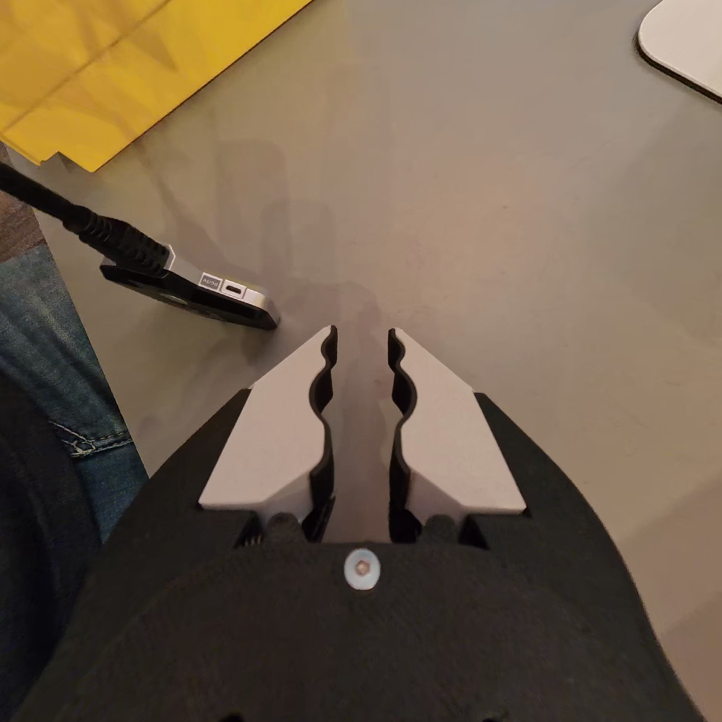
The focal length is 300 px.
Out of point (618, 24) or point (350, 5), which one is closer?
point (618, 24)

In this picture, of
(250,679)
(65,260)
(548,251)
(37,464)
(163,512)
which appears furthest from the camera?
(65,260)

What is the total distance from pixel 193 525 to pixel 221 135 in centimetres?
28.6

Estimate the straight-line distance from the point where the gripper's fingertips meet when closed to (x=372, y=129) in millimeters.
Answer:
163

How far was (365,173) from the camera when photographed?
20.9 cm

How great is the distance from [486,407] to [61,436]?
0.919 feet

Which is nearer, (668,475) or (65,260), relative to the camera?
(668,475)

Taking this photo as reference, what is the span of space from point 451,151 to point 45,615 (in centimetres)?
37.2

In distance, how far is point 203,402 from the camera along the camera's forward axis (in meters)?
0.192

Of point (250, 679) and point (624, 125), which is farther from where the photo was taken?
point (624, 125)

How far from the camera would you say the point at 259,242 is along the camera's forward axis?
0.211 m

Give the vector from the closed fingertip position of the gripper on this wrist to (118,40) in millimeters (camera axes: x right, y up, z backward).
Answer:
(-162, 198, -49)

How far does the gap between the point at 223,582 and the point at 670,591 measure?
0.630 feet

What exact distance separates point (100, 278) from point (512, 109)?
31.5cm

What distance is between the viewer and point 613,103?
0.189 metres

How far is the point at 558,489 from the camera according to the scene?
2.62 inches

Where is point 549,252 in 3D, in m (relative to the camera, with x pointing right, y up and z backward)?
(0.109, 0.063, -0.176)

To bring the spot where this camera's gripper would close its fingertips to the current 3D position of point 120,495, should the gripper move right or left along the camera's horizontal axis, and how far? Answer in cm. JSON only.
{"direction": "left", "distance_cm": 16.9}

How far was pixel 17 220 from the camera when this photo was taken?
4.102 feet

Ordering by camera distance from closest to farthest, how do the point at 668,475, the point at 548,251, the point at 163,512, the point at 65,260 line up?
the point at 163,512 < the point at 668,475 < the point at 548,251 < the point at 65,260

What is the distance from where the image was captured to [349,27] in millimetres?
241

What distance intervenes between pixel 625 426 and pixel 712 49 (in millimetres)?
236

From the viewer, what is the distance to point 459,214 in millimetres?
191

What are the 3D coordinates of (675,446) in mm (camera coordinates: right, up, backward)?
(151, -41, -145)

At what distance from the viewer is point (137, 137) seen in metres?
0.251

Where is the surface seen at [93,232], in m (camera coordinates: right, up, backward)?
(-0.095, 0.046, -0.108)

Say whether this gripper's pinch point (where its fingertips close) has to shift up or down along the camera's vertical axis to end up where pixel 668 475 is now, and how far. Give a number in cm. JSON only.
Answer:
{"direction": "down", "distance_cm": 6.9}
